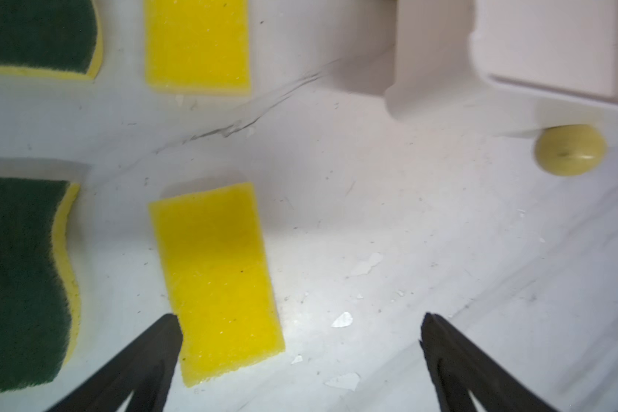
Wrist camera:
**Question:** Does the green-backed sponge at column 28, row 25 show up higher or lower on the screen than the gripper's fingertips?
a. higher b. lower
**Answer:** a

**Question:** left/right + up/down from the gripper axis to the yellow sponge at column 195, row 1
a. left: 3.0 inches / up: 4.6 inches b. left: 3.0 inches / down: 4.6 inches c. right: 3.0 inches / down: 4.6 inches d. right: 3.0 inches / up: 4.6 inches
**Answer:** a

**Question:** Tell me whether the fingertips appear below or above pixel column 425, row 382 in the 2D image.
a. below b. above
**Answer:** b

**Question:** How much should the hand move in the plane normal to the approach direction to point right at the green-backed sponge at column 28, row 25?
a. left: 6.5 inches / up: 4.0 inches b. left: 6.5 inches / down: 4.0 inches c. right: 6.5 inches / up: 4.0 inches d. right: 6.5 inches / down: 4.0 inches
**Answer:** a

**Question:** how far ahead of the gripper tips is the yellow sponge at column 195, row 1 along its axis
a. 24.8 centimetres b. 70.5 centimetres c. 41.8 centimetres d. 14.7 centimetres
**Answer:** d

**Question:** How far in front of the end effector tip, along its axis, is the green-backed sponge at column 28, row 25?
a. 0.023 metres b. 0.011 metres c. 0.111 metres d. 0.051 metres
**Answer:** c

